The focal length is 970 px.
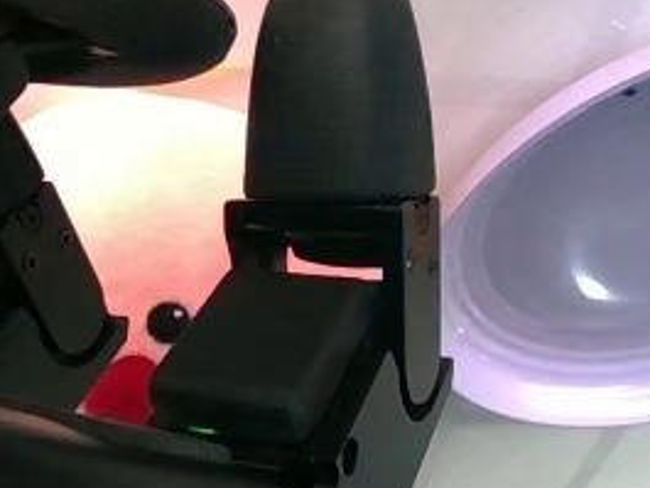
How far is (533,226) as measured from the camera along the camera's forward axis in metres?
0.33

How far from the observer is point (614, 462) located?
1.554 feet

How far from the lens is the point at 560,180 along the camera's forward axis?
32.1 cm

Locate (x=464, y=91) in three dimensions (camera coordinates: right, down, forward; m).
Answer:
(0.042, -0.045, 0.293)

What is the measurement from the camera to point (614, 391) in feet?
1.24

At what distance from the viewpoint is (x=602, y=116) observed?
301 mm

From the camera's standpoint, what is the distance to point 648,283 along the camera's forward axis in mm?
368

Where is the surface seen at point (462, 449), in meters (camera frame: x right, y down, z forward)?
(0.063, 0.095, 0.445)

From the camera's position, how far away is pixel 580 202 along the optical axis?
33.0 cm

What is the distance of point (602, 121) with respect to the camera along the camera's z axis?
303 mm

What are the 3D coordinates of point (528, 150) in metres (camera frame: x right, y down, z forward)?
(0.063, -0.029, 0.302)

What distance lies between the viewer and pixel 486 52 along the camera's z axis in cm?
28.3
